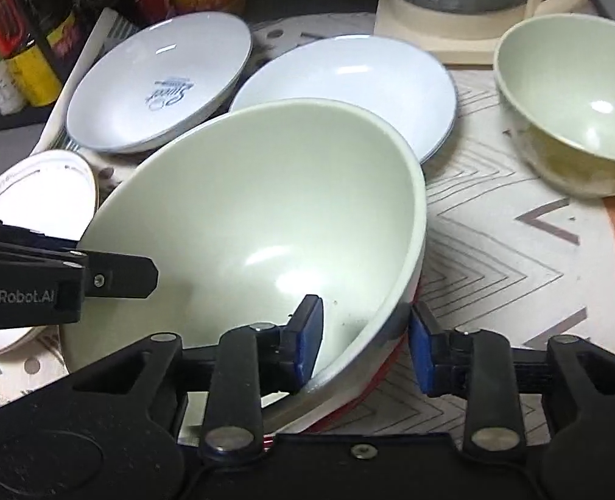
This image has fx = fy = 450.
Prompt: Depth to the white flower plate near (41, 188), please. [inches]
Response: ~14.3in

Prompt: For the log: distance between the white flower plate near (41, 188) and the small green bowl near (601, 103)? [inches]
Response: ~18.7in

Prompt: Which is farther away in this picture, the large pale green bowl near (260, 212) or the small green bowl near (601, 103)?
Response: the small green bowl

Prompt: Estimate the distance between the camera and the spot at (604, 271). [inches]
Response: ~9.2in

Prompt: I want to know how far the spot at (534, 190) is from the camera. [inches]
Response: ~10.8in

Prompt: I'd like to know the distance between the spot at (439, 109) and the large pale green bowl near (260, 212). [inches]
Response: ~6.4in

